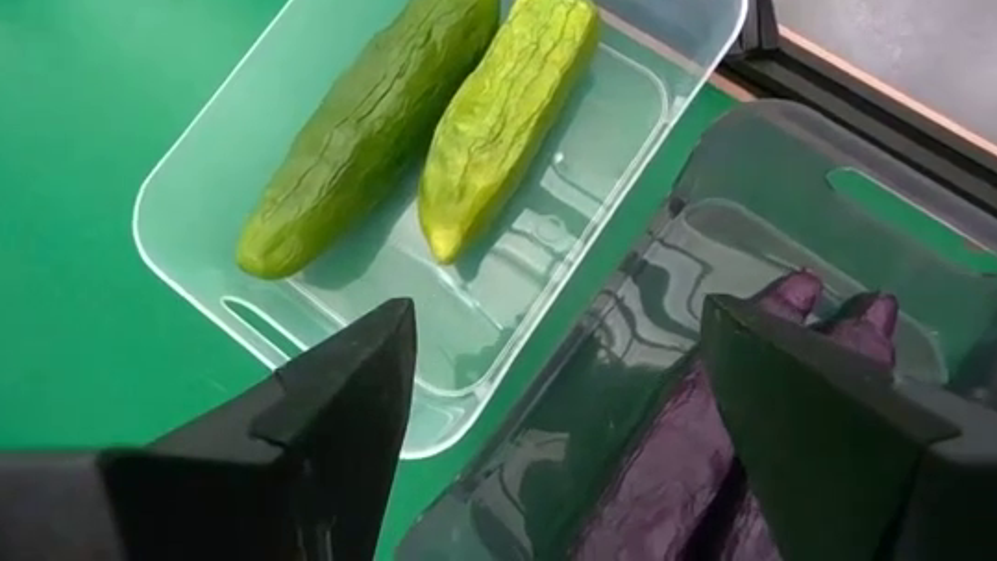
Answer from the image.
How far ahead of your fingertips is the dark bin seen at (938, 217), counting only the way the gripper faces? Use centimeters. 7.2 cm
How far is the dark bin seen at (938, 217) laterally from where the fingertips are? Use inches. 4.8 in to the right
